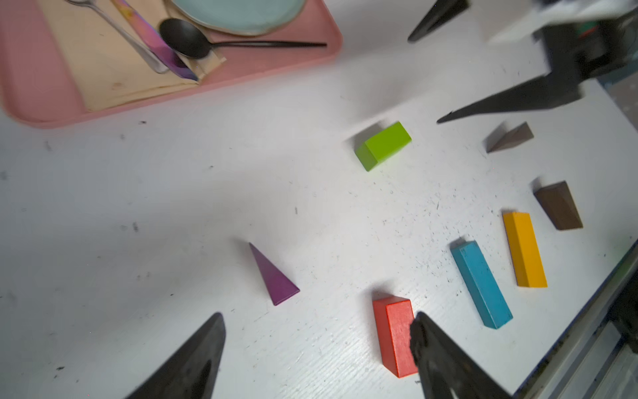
(1) Is it more than 0.87 m from the camera to pixel 436,58?
Solution: no
(2) Pixel 109,141 — depth?
Solution: 0.235 m
(3) Tell me which of pixel 320,72 and pixel 251,122 is more distant from the lens.
Solution: pixel 320,72
(4) What is the distance between the camera and pixel 414,101?
Solution: 0.339 m
